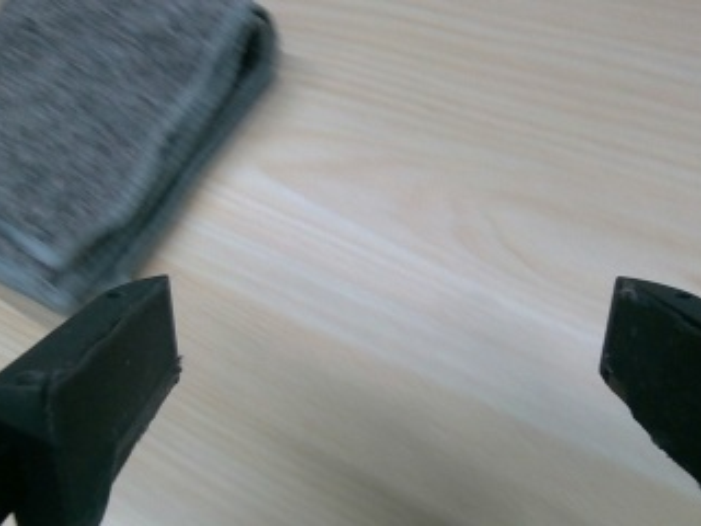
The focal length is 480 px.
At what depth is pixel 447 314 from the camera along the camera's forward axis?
0.513ft

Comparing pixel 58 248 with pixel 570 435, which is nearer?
pixel 570 435

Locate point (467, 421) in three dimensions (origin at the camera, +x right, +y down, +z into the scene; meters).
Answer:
(0.034, 0.046, 0.139)

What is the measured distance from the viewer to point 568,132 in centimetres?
19.5

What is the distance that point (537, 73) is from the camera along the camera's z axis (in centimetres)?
21.5

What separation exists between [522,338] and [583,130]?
0.10 meters

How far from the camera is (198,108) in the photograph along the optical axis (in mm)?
183

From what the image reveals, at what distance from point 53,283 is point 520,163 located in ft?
0.57

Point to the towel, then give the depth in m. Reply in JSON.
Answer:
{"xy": [71, 121], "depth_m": 0.179}

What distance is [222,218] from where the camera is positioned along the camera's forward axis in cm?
18.0

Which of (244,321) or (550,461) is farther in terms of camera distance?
(244,321)

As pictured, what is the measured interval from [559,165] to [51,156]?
0.19 meters

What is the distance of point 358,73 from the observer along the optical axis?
0.720ft

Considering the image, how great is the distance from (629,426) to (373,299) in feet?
0.28

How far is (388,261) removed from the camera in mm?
167

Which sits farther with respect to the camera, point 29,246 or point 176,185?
point 176,185

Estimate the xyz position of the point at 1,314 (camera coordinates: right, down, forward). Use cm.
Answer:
(-12.1, 1.8, 16.3)

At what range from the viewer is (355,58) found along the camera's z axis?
22.5cm
